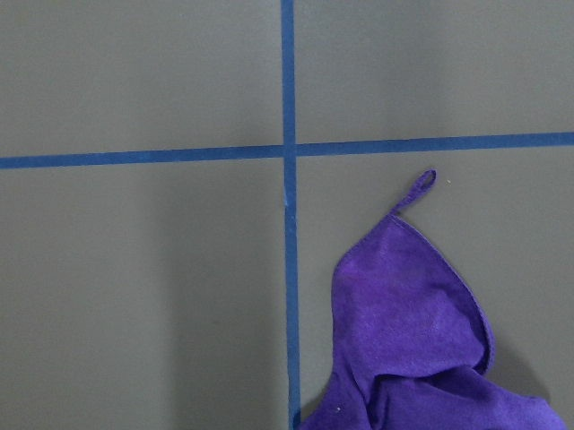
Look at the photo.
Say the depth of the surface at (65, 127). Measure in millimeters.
Around 350 millimeters.
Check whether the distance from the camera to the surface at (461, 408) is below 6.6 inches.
nope
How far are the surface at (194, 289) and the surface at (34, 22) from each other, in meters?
Close to 0.265 meters.
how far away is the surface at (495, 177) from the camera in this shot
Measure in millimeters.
Roughly 319 millimeters from the viewpoint.
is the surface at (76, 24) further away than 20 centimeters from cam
yep
